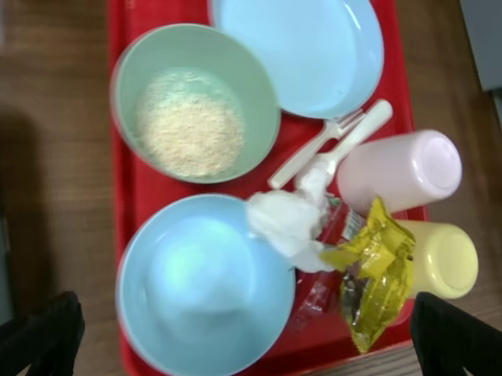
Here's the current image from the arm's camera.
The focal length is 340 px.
- If a cursor moved straight across the picture from right to left, would it pass the yellow cup near (445, 251) before the white tissue near (284, 214)?
= yes
- Moving rightward in the image from the yellow cup near (445, 251), is the gripper heading toward or away from the white tissue near (284, 214)?
= away from
